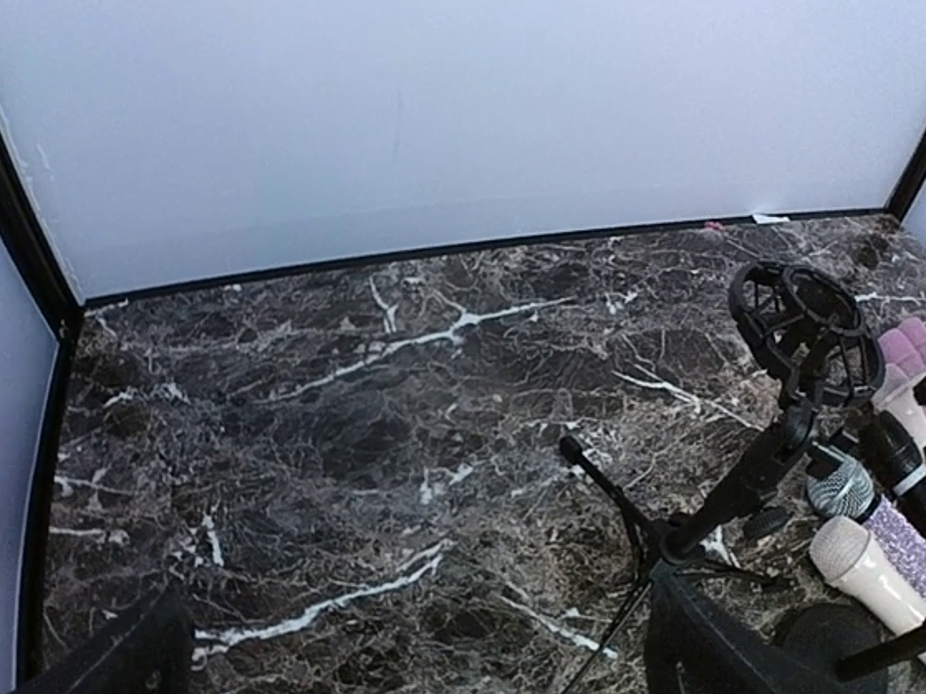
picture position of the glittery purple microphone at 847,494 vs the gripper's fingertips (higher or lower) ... Higher.
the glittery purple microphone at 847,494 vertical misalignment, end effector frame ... Down: 15.7 cm.
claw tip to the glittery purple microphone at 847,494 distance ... 40.0 cm.
